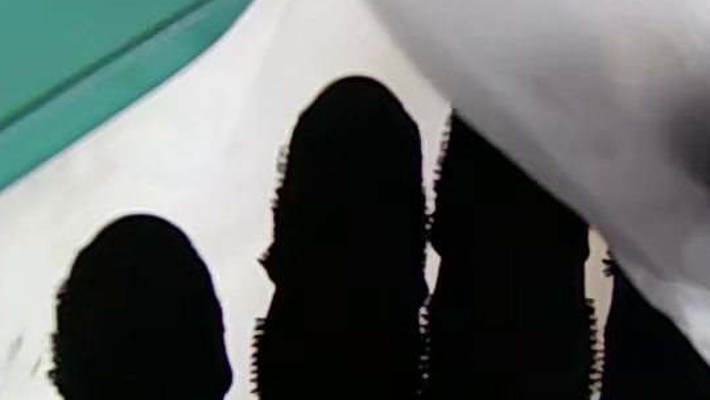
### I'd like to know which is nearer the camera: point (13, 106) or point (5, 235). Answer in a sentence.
It looks like point (13, 106) is nearer.

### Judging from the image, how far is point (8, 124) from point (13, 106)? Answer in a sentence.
They're about 0.007 m apart.

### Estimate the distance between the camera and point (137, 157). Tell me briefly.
0.662 m.

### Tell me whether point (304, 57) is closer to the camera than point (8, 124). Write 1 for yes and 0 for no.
0

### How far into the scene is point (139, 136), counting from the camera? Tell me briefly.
Roughly 0.664 m from the viewpoint.

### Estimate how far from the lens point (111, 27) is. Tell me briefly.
Roughly 0.289 m from the viewpoint.

